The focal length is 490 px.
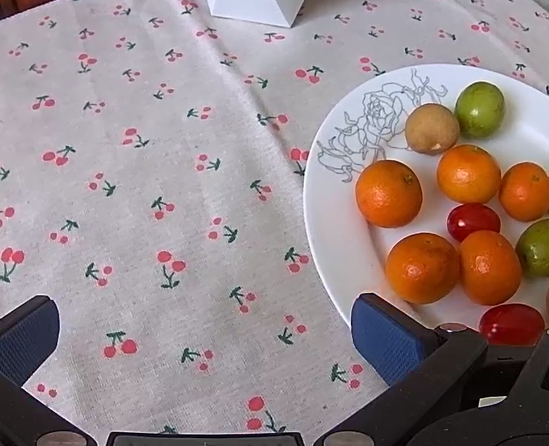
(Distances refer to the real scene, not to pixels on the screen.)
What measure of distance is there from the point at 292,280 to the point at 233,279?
0.03 metres

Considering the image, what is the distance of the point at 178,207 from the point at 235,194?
0.03 metres

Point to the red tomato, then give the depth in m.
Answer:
(510, 323), 0.187 m

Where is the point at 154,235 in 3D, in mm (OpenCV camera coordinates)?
(-55, 6, 220)

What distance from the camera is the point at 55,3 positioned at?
0.30 meters

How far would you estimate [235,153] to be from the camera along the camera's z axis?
247mm

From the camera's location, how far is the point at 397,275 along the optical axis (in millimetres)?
195

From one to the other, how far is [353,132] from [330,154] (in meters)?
0.02

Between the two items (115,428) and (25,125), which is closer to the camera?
(115,428)

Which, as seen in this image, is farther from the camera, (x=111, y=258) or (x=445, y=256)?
(x=111, y=258)

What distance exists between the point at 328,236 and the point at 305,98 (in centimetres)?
9.7

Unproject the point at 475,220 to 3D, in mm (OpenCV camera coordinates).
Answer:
(92, 0, 212)

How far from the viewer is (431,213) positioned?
23.1cm

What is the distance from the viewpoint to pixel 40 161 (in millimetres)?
236

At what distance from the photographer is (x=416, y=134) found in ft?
0.77

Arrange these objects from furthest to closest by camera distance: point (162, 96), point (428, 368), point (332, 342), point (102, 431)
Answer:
point (162, 96), point (332, 342), point (102, 431), point (428, 368)

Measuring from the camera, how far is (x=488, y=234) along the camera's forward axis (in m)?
0.20

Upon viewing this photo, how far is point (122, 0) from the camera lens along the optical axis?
31.2 cm
